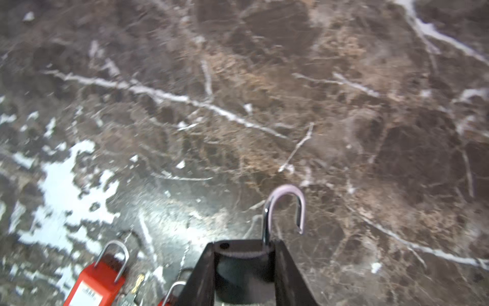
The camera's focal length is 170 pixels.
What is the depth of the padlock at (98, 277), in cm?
17.4
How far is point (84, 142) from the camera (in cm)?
19.0
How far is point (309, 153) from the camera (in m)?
0.17
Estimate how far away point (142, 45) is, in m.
0.18
